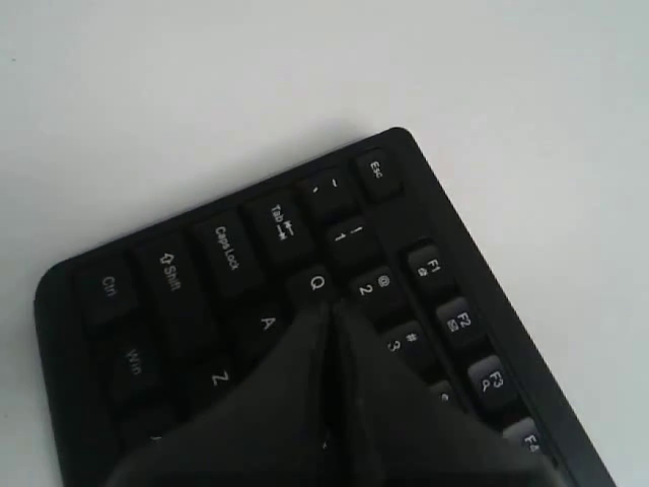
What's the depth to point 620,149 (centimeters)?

Depth: 20.4 cm.

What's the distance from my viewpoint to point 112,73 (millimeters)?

It's roughly 205 mm from the lens.

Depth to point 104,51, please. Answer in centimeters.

About 20.8 cm from the camera.

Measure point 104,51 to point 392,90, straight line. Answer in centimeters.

About 12.0 cm apart.

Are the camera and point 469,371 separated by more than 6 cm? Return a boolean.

true

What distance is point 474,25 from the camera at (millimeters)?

It's roughly 222 mm from the lens.

